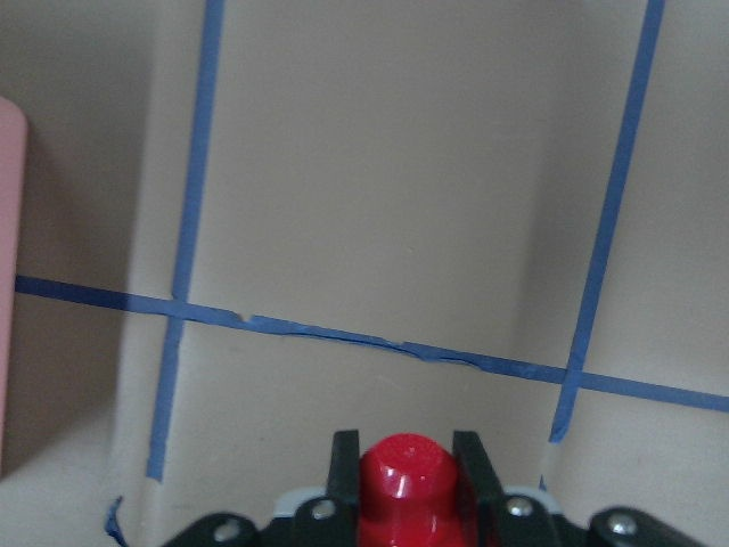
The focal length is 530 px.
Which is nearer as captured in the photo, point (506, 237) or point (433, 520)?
point (433, 520)

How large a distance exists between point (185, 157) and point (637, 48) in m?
0.26

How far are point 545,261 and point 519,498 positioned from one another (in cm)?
21.0

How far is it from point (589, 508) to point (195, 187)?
30.8 cm

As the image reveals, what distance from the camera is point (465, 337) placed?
309mm

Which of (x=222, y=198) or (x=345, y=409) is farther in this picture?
(x=345, y=409)

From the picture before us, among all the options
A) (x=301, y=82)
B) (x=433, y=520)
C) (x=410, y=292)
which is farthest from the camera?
(x=410, y=292)

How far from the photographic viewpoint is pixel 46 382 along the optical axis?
29.9 centimetres

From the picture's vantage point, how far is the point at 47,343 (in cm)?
29.6

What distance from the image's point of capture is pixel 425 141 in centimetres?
29.2

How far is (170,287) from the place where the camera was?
0.968ft

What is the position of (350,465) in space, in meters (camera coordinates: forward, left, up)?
(0.136, 0.005, -0.051)

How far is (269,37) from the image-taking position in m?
0.28

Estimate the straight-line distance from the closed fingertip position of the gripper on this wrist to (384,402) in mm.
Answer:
154

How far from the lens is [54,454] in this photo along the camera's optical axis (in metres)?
0.30

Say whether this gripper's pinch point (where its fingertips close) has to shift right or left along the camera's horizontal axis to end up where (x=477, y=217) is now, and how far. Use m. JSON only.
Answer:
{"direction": "right", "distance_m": 0.050}

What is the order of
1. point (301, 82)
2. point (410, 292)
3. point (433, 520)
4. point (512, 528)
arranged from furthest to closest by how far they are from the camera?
point (410, 292) > point (301, 82) > point (433, 520) > point (512, 528)

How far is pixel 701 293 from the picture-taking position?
0.31 m

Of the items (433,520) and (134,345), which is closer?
(433,520)

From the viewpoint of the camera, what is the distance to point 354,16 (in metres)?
0.28

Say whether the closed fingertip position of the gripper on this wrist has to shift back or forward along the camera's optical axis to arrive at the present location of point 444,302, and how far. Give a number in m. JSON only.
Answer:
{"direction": "forward", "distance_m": 0.146}

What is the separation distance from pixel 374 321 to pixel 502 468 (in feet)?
0.40

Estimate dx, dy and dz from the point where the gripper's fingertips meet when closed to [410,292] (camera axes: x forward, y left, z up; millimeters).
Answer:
(144, -12, 47)

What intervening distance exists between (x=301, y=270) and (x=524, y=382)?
14.8 cm

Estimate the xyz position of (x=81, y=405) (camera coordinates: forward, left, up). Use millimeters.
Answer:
(302, 167, -78)

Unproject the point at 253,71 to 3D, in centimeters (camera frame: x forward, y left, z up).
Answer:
(28.1, 6.3, 10.6)

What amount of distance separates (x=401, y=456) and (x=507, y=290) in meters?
0.18
